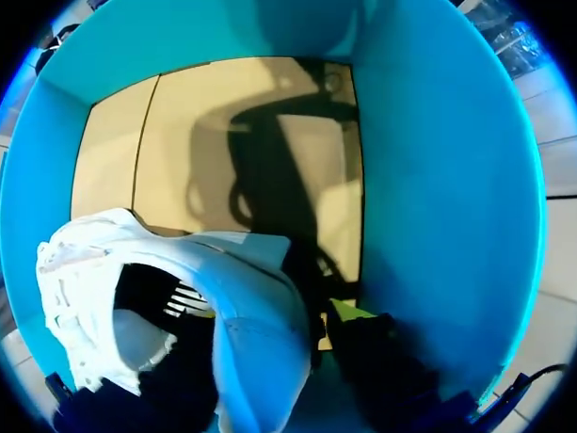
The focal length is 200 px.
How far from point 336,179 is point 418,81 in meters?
0.10

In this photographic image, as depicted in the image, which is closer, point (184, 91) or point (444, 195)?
point (444, 195)

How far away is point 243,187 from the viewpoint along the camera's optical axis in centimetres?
15.1

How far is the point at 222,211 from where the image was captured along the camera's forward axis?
150 millimetres

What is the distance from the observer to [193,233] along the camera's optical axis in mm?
139

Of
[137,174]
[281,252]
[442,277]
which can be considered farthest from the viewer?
[137,174]

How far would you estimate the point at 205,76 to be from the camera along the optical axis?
0.15m

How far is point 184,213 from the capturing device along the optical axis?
5.87 inches

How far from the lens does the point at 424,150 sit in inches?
3.00

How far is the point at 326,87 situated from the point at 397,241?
0.487 ft

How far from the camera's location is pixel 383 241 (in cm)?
12.0

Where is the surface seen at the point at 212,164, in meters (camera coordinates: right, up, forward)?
(-0.062, 0.043, 0.151)

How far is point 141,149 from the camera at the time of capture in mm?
150

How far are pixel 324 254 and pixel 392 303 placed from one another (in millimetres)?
66

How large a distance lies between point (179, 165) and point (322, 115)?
131 mm

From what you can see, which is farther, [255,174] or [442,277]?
[255,174]

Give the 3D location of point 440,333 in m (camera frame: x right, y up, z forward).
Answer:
(0.064, -0.048, 0.054)

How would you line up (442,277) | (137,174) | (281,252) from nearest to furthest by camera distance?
1. (442,277)
2. (281,252)
3. (137,174)

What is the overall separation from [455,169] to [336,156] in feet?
0.35

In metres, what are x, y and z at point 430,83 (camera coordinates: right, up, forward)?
(0.066, 0.064, 0.059)

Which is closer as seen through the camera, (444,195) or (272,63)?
(444,195)

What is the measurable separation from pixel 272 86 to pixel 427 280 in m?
0.19

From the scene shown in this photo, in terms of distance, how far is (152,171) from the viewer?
14.9cm
